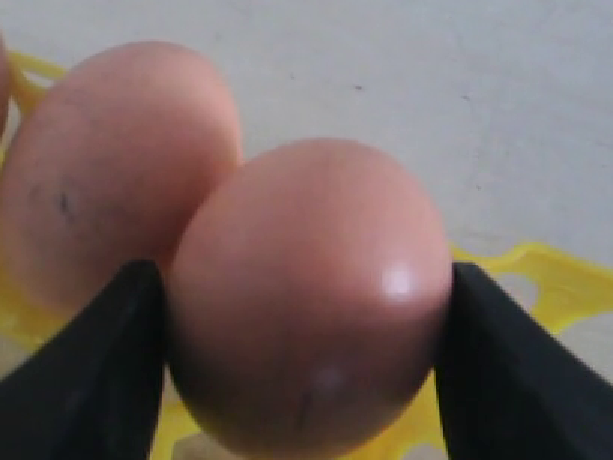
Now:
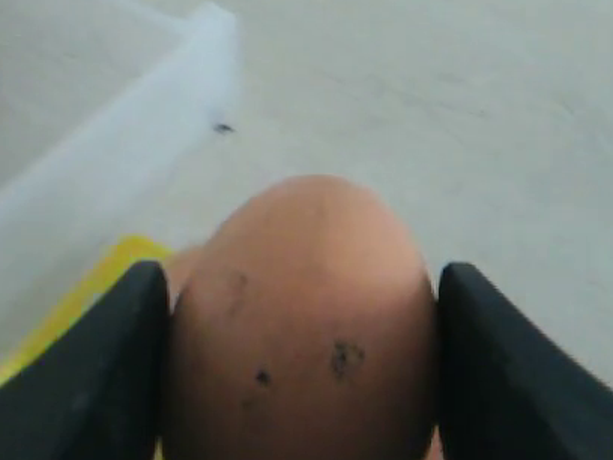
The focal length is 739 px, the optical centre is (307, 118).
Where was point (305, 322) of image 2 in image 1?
moved
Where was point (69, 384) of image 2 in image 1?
on the gripper
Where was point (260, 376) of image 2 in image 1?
moved
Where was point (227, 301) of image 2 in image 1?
moved
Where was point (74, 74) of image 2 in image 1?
out of view
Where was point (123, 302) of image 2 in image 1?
on the gripper
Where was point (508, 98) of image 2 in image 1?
out of view
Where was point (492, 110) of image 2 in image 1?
out of view
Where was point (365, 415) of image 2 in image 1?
moved
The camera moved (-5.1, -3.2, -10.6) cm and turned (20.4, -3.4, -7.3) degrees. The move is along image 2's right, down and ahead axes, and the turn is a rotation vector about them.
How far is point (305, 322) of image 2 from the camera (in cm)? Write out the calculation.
Same point in image 1: it moved, so can't triangulate
Depth by eye ≈ 9.2 cm
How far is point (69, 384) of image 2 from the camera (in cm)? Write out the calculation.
Same point in image 1: it moves with the camera, so can't triangulate
Depth by eye ≈ 8.1 cm
